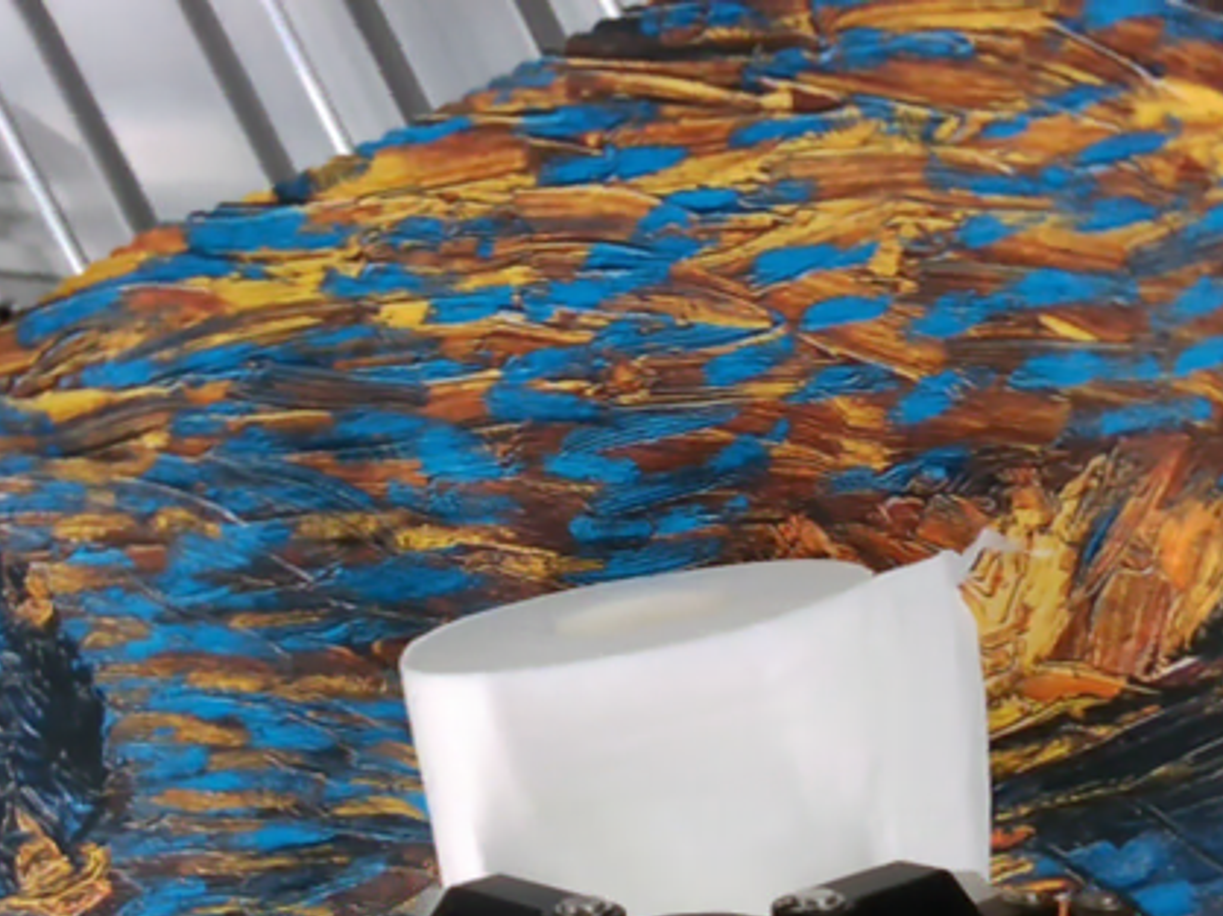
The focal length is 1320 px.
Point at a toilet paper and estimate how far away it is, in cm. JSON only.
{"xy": [700, 733], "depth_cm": 25.9}
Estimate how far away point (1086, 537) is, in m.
0.348
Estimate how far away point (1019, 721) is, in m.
0.357
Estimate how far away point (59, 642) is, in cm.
36.7
